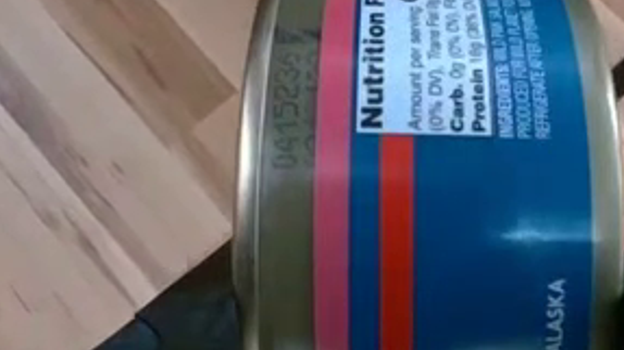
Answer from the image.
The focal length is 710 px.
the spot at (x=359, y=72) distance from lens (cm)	8.5
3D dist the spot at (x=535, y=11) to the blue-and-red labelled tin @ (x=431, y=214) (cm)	3.3
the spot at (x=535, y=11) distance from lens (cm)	9.2
